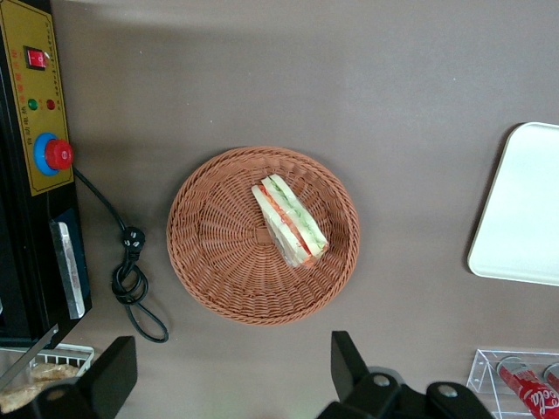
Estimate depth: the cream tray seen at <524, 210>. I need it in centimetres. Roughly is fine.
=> 56
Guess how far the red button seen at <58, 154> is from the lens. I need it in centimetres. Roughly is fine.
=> 45
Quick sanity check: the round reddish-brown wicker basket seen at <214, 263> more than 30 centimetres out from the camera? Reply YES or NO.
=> YES
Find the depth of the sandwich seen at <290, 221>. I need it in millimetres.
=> 468
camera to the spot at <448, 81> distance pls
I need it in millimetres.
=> 504
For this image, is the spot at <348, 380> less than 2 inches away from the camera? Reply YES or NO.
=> NO
